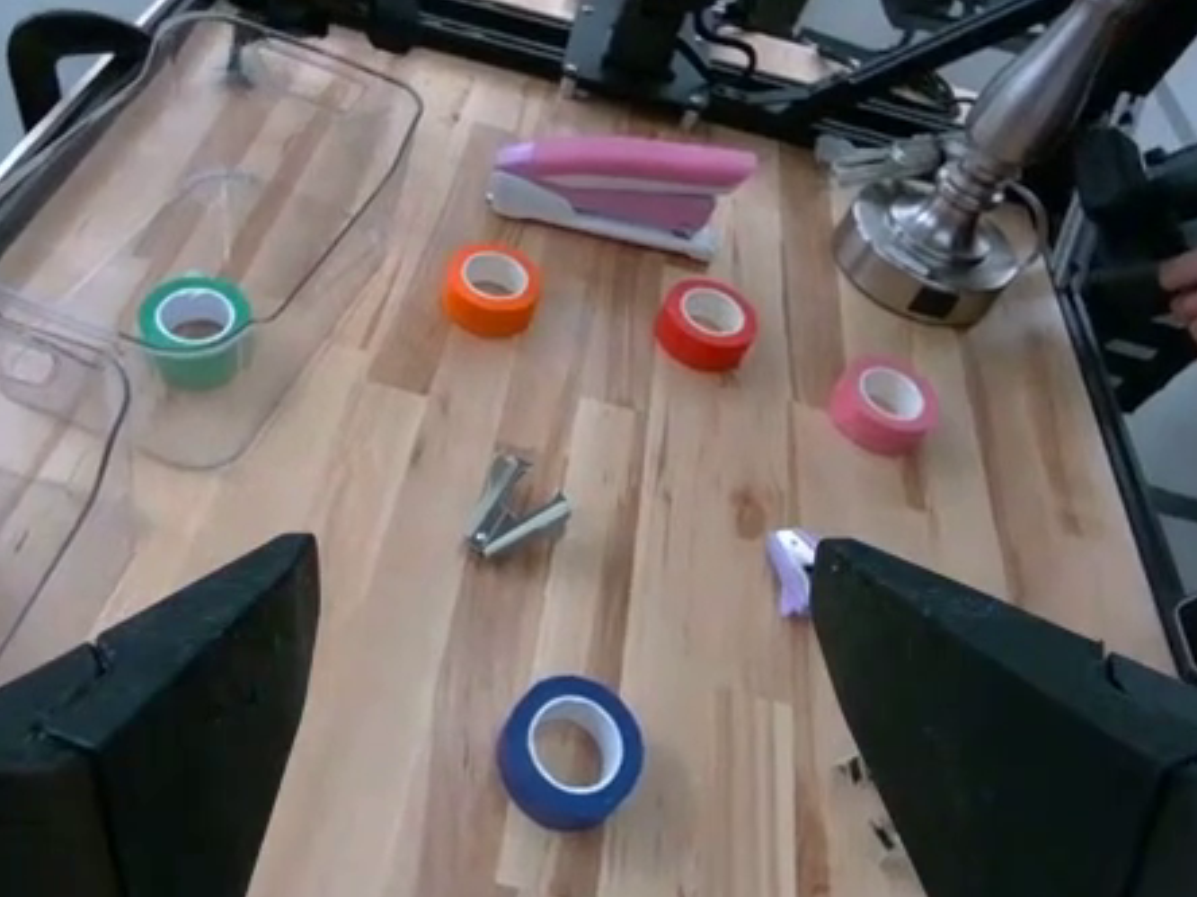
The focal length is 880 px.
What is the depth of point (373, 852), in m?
0.363
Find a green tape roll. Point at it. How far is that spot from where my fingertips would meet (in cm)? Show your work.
Where the fingertips would meet: at (571, 593), depth ≈ 11.0 cm
Green tape roll: at (195, 313), depth ≈ 48.8 cm
Ahead = object depth - fingertip depth = 48.8 - 11.0 = 37.8 cm
Right of the fingertips ≈ -17.6 cm
Down from the fingertips ≈ -9.0 cm
Straight-line distance = √(ahead² + right² + down²) = √(37.8² + (-17.6)² + (-9.0)²) = 42.7 cm
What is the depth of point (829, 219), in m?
0.697
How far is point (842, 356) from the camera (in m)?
0.599
